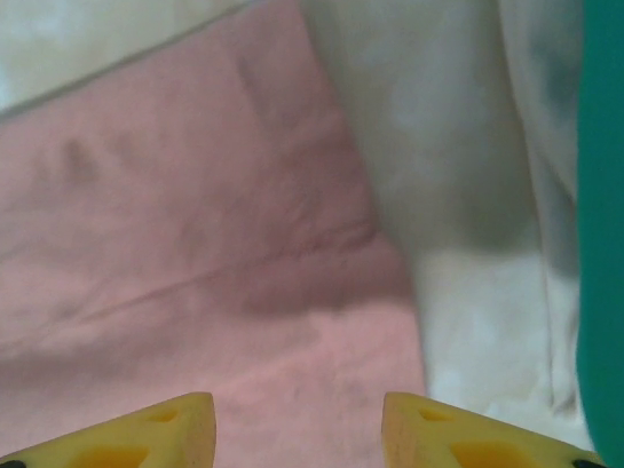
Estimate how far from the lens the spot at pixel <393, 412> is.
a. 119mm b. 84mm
b

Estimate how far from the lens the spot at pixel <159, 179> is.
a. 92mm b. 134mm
b

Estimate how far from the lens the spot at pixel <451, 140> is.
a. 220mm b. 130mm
b

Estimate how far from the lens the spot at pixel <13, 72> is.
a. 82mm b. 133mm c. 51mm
b

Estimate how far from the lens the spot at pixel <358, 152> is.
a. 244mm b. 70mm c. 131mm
c

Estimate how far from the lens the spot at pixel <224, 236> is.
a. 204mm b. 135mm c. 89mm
b

